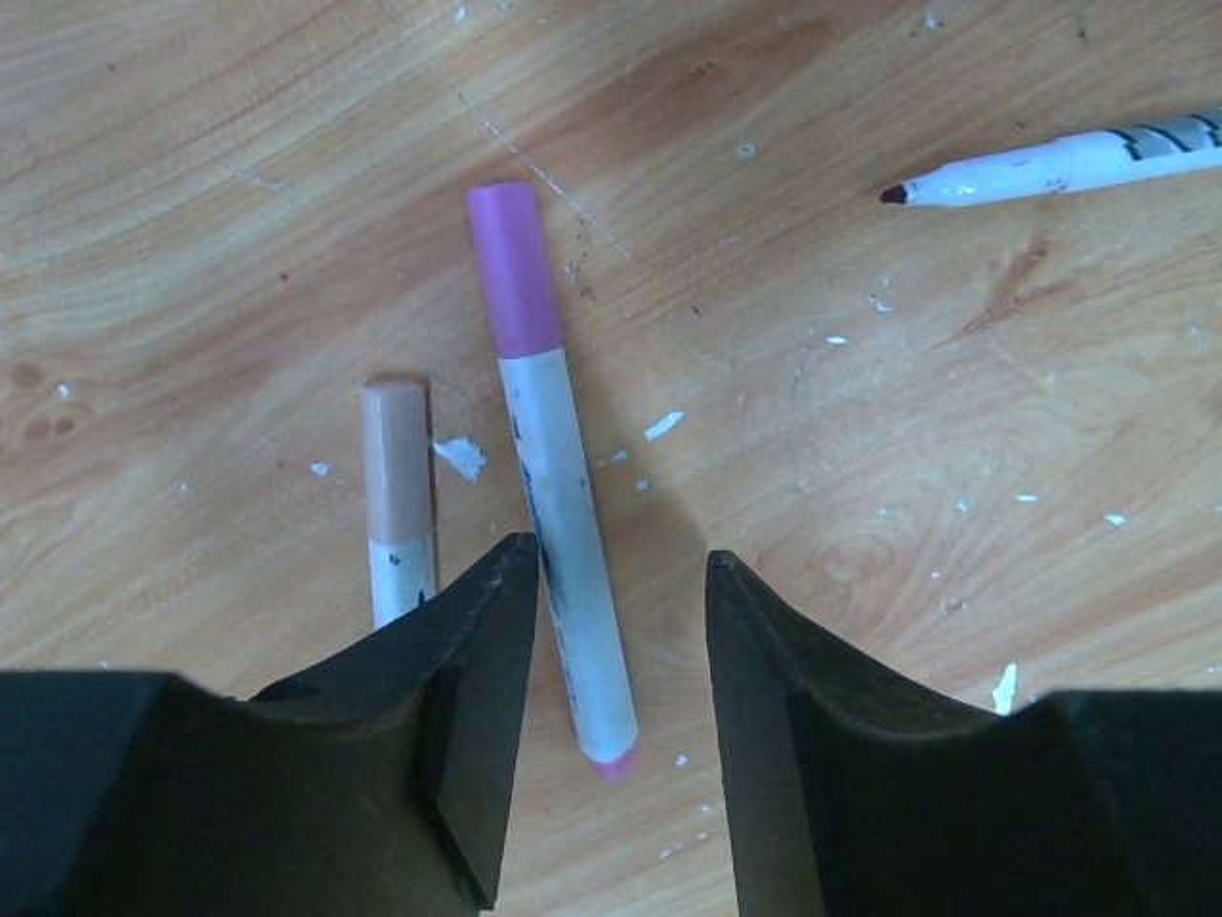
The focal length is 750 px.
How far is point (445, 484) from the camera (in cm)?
15.3
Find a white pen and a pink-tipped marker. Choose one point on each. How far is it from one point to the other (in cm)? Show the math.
White pen: pixel (1186, 144), depth ≈ 13.1 cm
Pink-tipped marker: pixel (506, 228), depth ≈ 13.5 cm
Difference across the image ≈ 12.2 cm
Depth difference = 13.5 - 13.1 = 0.4 cm
Straight-line distance = √(difference across the image² + depth difference²) = √(12.2² + 0.4²) = 12.2 cm
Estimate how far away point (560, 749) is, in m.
0.17
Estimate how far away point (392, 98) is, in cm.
13.4
